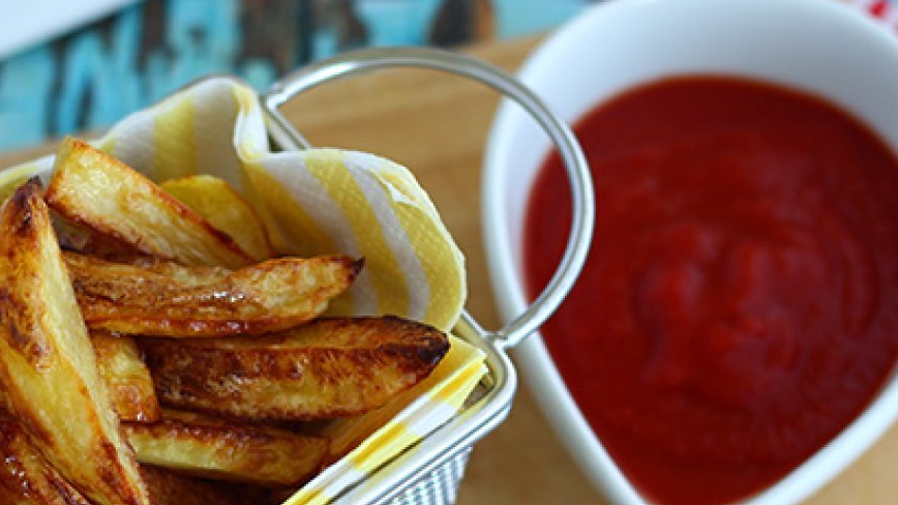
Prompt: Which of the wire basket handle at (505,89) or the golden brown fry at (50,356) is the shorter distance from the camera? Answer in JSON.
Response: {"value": "golden brown fry"}

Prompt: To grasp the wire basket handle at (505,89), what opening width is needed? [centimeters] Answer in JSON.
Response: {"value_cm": 5.3}

